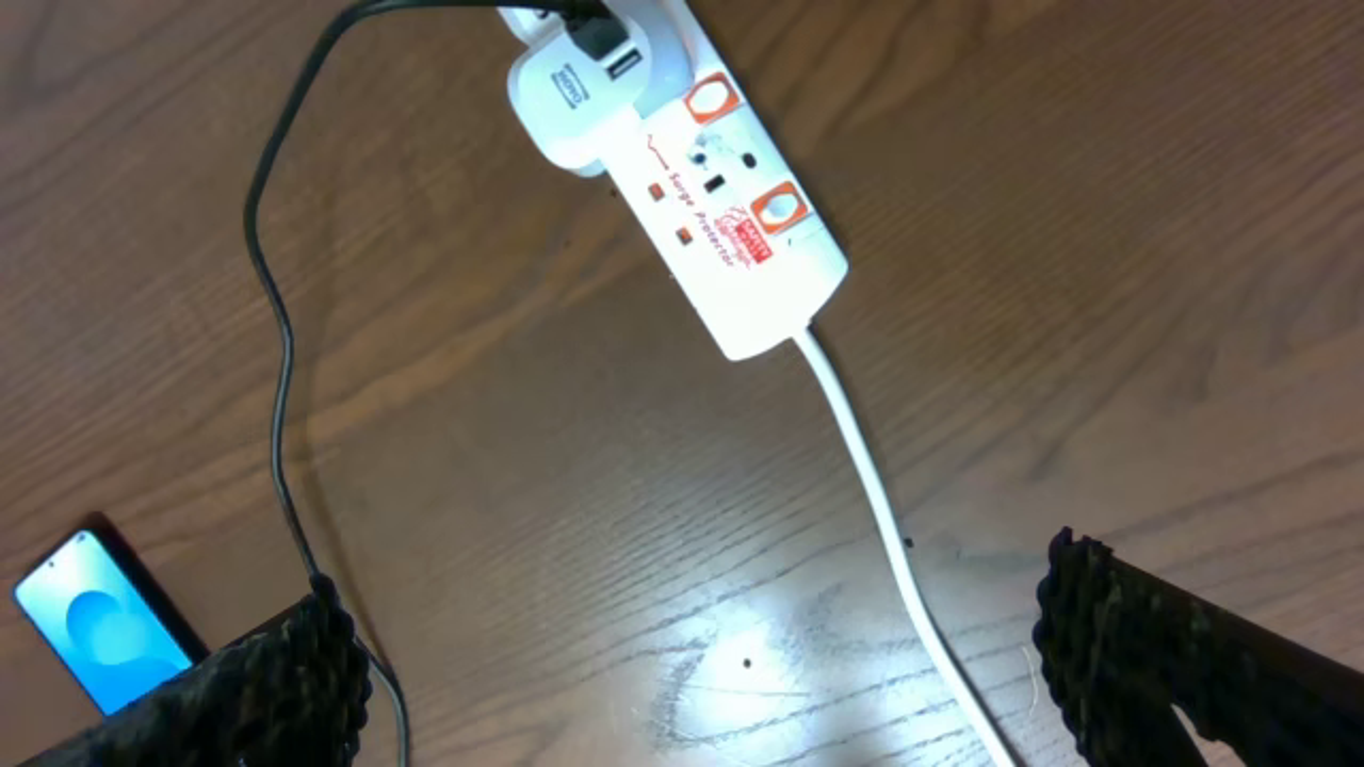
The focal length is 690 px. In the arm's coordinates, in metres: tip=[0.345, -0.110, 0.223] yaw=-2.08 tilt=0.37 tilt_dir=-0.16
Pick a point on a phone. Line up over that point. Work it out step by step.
Phone: at (92, 599)
Going straight down, the gripper lands at: (744, 414)
Error right in the picture ≈ -0.360 m
Error up in the picture ≈ -0.112 m
Picture right, in the arm's axes = (cos(yaw), sin(yaw)) = (cos(-2.08), sin(-2.08)) = (-0.487, -0.873)
Picture up, in the arm's axes = (-sin(yaw), cos(yaw)) = (0.873, -0.487)
Move = error right · picture right + error up · picture up = -0.360 · (-0.487, -0.873) + (-0.112) · (0.873, -0.487) = (0.078, 0.369) m
Target = tip + move = (0.345, -0.110) + (0.078, 0.369) = (0.423, 0.259) m
Length of the move = √(0.078² + 0.369²) = 0.377 m
Lined up already (within 0.02 m)? 0.377 ≥ 0.02, so no
